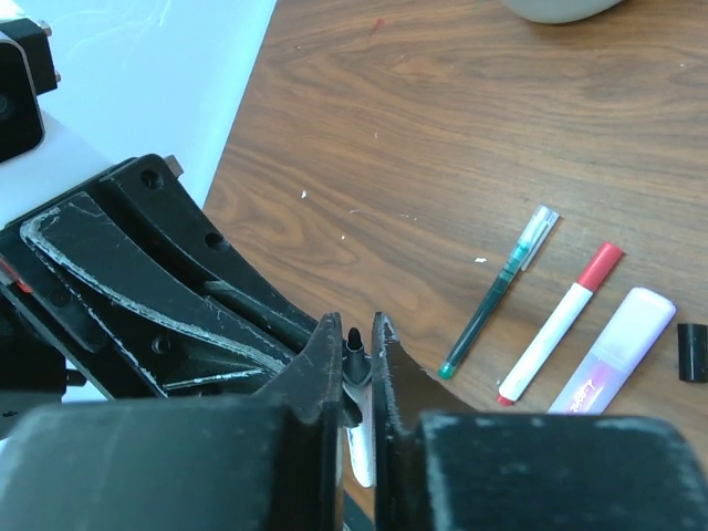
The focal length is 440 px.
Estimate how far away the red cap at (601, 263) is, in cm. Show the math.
Actual size: about 3.0 cm
Endpoints: (584, 287), (615, 245)
Size in the image = sqrt((615 - 584)^2 + (287 - 245)^2) = 52 px
Depth = focal length * actual size / size in the image = 440 * 3.0 / 52 = 25.4 cm
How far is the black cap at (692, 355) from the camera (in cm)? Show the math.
Actual size: about 3.0 cm
Endpoints: (692, 323), (692, 382)
Size in the image = 382 - 323 = 59 px
Depth = focal length * actual size / size in the image = 440 * 3.0 / 59 = 22.4 cm
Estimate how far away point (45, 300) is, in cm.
14.2
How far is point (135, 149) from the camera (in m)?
0.591
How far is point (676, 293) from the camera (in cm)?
23.9
